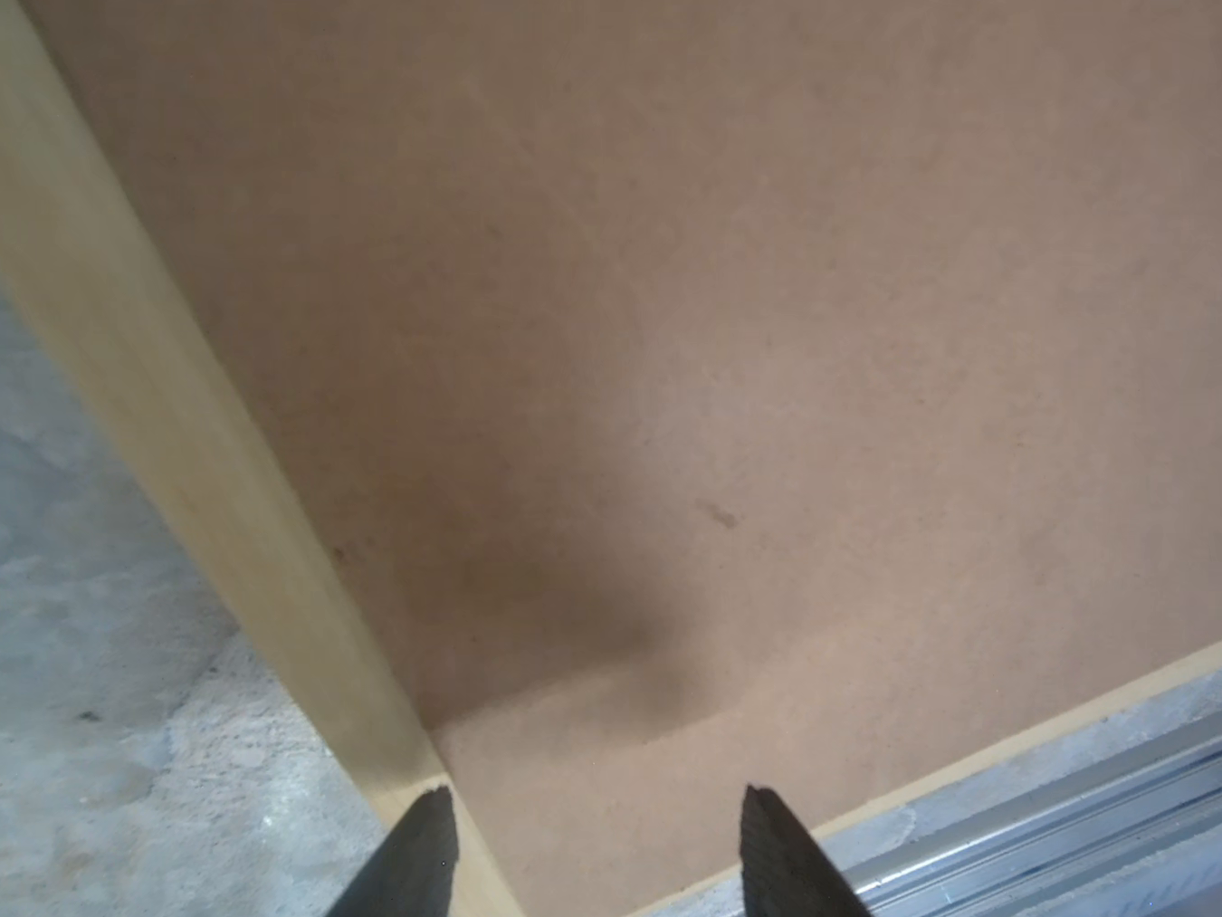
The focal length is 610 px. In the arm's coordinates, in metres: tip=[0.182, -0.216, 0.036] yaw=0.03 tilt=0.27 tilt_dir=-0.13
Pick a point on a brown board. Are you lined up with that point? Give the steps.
Brown board: pixel (849, 305)
Spot straight below the gripper: (564, 702)
Offset right in the picture ≈ 0.044 m
Offset up in the picture ≈ 0.067 m
Picture right, in the arm's axes = (cos(yaw), sin(yaw)) = (cos(0.03), sin(0.03)) = (1.000, 0.030)
Picture up, in the arm's axes = (-sin(yaw), cos(yaw)) = (-0.030, 1.000)
Move = offset right · picture right + offset up · picture up = 0.044 · (1.000, 0.030) + 0.067 · (-0.030, 1.000) = (0.042, 0.068) m
Target = tip + move = (0.182, -0.216) + (0.042, 0.068) = (0.224, -0.148) m
Distance to move = √(0.042² + 0.068²) = 0.080 m
Lined up (within 0.02 m)? 0.080 ≥ 0.02, so no
